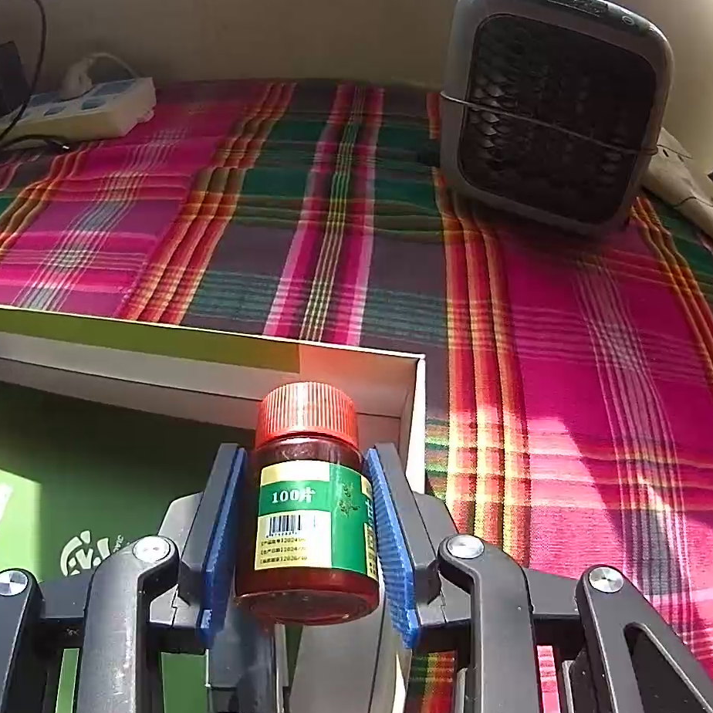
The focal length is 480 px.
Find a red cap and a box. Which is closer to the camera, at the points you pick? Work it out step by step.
Red cap: at (302, 407), depth ≈ 11.3 cm
Box: at (199, 380), depth ≈ 16.2 cm
Comparison: 11.3 < 16.2
Closer: red cap
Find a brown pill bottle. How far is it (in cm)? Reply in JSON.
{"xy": [306, 561], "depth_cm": 8.5}
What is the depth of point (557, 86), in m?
0.180
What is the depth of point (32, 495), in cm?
14.4
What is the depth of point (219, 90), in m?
0.380
